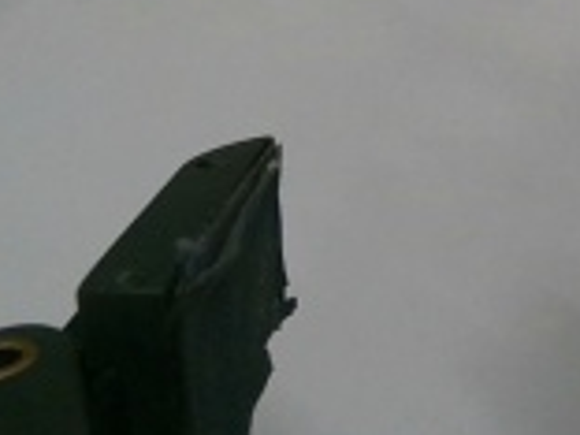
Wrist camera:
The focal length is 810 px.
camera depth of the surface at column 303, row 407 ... 0.141 m
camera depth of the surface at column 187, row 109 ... 0.190 m
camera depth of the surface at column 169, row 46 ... 0.204 m
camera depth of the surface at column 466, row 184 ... 0.155 m
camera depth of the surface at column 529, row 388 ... 0.130 m
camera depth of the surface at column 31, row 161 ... 0.194 m
